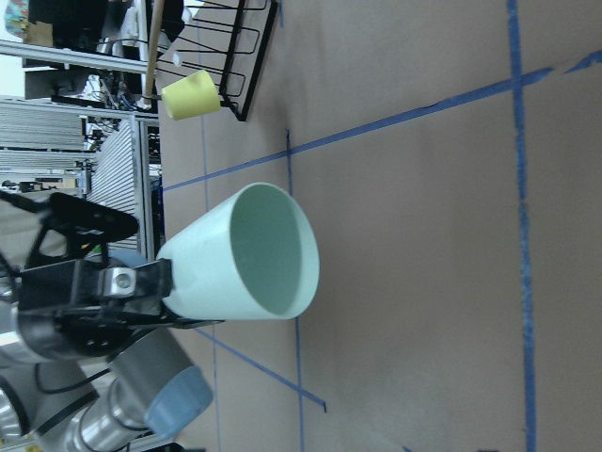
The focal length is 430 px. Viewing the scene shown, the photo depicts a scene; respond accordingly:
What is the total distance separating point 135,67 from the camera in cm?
133.1

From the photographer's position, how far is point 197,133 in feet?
3.637

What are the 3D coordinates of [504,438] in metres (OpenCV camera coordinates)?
(0.191, 0.201, 0.409)

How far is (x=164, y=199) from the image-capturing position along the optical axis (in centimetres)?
139.7

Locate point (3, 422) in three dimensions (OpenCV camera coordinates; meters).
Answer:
(-0.397, 0.263, 0.573)

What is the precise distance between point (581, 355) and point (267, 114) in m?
0.600

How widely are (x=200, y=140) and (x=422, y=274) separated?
0.760m

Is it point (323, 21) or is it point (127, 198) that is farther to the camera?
point (127, 198)

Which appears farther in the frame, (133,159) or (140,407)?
(133,159)

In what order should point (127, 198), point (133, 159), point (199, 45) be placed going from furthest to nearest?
point (127, 198) → point (133, 159) → point (199, 45)

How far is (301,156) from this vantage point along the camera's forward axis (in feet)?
2.268

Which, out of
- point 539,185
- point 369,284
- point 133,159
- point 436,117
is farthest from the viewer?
point 133,159

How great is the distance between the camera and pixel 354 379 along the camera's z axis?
1.970 ft

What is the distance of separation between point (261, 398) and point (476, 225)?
0.605 metres

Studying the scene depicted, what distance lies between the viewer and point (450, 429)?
46.2cm

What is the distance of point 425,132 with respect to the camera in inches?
18.63

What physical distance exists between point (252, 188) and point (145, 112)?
1.912 meters

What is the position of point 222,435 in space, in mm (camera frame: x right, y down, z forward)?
(-192, 507, 1045)

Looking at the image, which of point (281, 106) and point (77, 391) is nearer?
point (77, 391)

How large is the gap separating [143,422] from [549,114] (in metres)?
0.508

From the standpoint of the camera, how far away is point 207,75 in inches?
29.96

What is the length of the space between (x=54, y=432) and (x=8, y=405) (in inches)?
2.77

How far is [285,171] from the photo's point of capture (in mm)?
737
